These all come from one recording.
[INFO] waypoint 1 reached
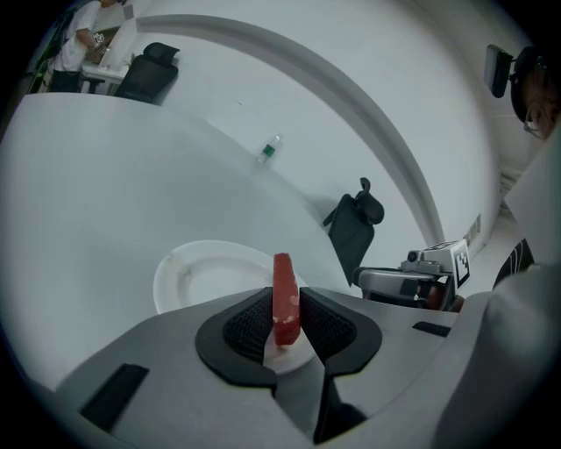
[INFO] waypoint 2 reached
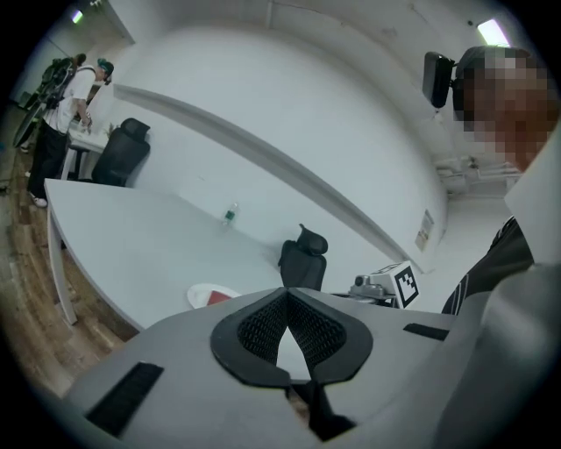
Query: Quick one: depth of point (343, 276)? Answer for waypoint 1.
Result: 12.8in
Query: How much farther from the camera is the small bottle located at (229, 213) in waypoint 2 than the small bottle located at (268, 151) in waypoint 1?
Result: 9.6in
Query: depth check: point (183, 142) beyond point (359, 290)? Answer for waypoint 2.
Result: Yes
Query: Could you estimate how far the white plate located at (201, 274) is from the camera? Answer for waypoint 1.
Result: 4.0in
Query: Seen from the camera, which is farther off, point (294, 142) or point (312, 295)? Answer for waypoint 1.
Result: Point (294, 142)
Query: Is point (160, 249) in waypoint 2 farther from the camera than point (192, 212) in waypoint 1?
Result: Yes
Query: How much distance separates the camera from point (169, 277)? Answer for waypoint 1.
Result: 3.0in
